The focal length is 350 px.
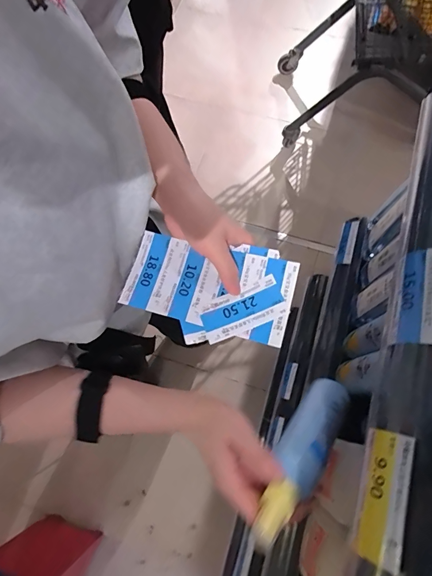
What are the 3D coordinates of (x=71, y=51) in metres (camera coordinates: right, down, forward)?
(-0.093, -0.151, 0.226)

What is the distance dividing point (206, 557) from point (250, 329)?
1095mm

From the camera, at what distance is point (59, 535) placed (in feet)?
3.38

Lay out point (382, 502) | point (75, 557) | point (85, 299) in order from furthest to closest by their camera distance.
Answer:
point (75, 557) > point (85, 299) > point (382, 502)

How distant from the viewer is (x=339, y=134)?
67.53 inches

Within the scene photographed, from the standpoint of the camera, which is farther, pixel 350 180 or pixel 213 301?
pixel 350 180

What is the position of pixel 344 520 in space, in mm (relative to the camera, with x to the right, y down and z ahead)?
(137, 249, 379)

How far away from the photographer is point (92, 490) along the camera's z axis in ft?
3.97

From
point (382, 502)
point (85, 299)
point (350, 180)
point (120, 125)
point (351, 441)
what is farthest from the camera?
point (350, 180)

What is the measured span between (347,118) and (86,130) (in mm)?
1785

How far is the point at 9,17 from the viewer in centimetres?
19.8

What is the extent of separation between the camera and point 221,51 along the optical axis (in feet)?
6.02

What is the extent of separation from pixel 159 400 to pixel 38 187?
0.22 m

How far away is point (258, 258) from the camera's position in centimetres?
33.8

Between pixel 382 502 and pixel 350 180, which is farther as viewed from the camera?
pixel 350 180

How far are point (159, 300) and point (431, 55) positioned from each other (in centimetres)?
138.3

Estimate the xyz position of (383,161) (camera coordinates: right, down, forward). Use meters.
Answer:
(0.747, -0.567, 1.583)

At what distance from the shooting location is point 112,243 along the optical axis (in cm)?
33.6

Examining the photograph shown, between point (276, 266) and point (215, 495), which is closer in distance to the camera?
point (276, 266)

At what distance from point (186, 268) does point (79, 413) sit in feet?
0.57

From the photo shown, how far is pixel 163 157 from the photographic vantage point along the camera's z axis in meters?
0.33

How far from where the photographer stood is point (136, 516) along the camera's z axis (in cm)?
115.9

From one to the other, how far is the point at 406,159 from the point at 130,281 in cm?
158.4
